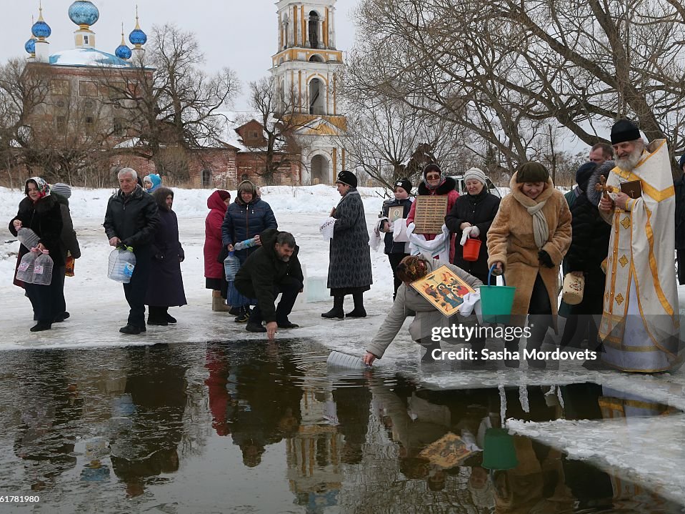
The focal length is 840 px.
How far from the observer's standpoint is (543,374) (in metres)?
6.43

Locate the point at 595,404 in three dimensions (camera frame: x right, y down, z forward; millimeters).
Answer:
(1675, 975, 5522)

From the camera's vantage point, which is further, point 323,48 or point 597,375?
point 323,48

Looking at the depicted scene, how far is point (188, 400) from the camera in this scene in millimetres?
5853

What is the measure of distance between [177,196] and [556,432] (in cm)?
2715

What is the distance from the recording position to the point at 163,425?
16.9 feet

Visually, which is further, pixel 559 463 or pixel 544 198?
pixel 544 198

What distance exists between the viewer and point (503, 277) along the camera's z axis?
6.74 meters

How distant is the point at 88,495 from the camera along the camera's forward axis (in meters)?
3.95

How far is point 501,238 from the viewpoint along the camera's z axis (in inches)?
257

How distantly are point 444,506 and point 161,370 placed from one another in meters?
3.74

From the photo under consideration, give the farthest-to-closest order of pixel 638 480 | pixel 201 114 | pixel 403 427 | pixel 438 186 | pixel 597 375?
pixel 201 114 > pixel 438 186 > pixel 597 375 > pixel 403 427 > pixel 638 480

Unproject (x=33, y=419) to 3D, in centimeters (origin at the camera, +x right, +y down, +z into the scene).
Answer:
(-197, 104, 533)

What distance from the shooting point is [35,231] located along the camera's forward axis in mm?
9027

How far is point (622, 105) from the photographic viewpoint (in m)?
11.0

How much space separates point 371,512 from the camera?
3.69 m

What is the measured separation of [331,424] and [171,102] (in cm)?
5293

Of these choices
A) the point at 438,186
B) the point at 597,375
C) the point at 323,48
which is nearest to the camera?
the point at 597,375

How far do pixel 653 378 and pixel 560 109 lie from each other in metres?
6.91

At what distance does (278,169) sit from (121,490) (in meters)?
58.4

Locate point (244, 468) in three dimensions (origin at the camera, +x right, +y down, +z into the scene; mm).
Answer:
(-507, 1095, 4332)

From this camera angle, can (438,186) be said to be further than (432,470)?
Yes

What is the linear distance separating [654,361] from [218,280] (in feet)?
17.9
